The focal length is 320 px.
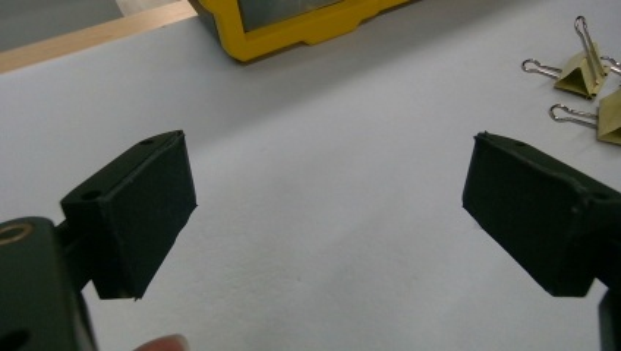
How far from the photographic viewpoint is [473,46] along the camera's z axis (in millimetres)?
287

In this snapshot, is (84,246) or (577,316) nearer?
(84,246)

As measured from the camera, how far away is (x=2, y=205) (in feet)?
0.658

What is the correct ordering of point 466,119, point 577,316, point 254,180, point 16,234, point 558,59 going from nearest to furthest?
point 16,234 → point 577,316 → point 254,180 → point 466,119 → point 558,59

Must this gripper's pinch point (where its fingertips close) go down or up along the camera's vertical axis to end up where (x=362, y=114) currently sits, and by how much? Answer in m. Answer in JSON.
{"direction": "up", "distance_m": 0.041}

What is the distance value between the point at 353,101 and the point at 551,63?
175mm

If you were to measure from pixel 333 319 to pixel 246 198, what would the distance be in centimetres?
8.7

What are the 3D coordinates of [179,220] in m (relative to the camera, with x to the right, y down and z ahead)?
(-0.037, 0.013, 0.090)

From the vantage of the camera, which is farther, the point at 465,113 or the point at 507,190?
the point at 465,113

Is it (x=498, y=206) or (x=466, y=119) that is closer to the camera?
(x=498, y=206)

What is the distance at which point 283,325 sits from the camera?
0.497 ft

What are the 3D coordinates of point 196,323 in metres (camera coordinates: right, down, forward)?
(-0.055, 0.072, 0.154)

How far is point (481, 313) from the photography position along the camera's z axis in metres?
0.150

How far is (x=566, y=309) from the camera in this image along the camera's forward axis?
14.9 centimetres

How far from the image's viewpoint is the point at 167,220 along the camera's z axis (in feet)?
0.276

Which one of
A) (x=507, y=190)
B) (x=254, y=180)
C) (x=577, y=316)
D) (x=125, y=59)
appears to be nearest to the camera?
(x=507, y=190)

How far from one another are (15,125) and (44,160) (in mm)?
56

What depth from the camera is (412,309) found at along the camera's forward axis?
153 millimetres

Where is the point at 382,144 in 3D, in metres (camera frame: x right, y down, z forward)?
(0.050, -0.022, 0.218)

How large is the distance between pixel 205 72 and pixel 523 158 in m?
0.261

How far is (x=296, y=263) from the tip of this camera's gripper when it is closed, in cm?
8.1

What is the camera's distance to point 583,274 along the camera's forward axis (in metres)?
0.067

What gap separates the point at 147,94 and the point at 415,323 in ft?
0.841

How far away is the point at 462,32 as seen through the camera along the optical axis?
0.301 m

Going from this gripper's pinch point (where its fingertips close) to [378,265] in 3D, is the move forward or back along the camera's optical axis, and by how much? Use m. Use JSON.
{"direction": "forward", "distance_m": 0.059}

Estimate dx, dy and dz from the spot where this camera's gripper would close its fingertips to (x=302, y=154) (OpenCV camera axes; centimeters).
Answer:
(-1.0, -1.0, 10.8)

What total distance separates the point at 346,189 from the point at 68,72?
0.279m
